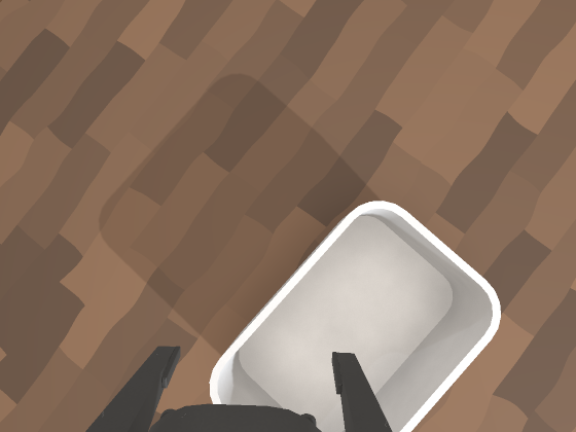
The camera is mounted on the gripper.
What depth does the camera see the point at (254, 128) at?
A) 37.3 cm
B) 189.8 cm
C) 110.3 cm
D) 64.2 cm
A
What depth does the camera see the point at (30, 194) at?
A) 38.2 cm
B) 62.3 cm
A
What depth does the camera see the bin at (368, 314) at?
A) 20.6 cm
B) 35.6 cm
B
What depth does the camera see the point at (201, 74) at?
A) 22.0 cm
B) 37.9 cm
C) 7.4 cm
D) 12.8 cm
B
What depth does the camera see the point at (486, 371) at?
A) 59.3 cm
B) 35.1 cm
B
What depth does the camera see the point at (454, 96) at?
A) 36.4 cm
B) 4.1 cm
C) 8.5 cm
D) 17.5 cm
A
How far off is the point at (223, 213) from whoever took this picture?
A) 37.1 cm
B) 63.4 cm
A
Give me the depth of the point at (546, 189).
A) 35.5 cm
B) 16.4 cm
A
